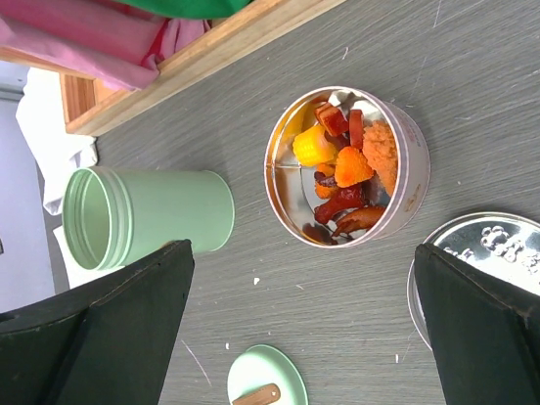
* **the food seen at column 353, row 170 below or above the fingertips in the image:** above
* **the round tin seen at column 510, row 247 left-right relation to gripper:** right
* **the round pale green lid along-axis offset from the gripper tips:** 54 mm
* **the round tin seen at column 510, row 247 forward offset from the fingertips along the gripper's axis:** 83 mm
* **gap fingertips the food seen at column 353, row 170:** 193 mm
